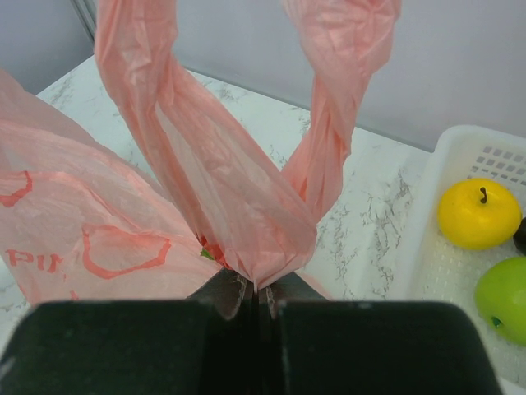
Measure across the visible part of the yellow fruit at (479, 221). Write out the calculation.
True size ≈ 7.6 cm
Opposite edges: (479, 178), (479, 248)
Apparent size = 248 − 178 = 70 px
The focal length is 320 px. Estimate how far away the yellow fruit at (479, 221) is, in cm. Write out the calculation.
Depth = focal length × true size ÷ apparent size = 320 × 7.6 ÷ 70 = 34.7 cm
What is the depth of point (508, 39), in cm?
34.6
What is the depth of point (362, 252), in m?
0.39
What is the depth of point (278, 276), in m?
0.10
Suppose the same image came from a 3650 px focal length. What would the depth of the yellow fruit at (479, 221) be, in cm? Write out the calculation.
Depth = focal length × true size ÷ apparent size = 3650 × 7.6 ÷ 70 = 396.3 cm
